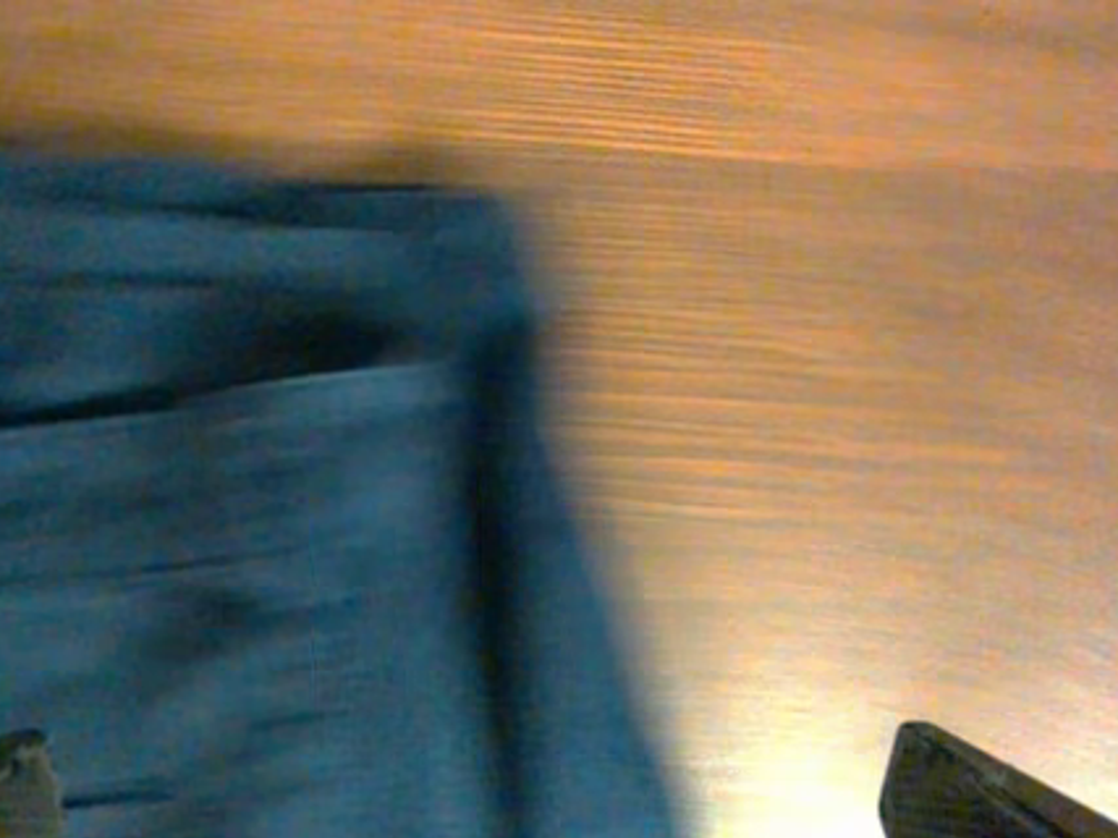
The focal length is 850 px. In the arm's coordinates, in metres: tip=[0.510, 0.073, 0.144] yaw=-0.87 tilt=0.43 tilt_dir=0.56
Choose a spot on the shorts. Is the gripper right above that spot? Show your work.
Shorts: at (87, 577)
Going straight down, the gripper lands at: (439, 575)
Error right in the image ≈ -0.093 m
Error up in the image ≈ 0.000 m
Image right, in the arm's axes = (cos(yaw), sin(yaw)) = (cos(-0.87), sin(-0.87)) = (0.645, -0.764)
Image up, in the arm's axes = (-sin(yaw), cos(yaw)) = (0.764, 0.645)
Move = error right × image right + error up × image up = -0.093 × (0.645, -0.764) + 0.000 × (0.764, 0.645) = (-0.060, 0.071) m
Target = tip + move = (0.510, 0.073) + (-0.060, 0.071) = (0.450, 0.144) m
Length of the move = √((-0.060)² + 0.071²) = 0.093 m
Lined up (within 0.02 m)? 0.093 ≥ 0.02, so no
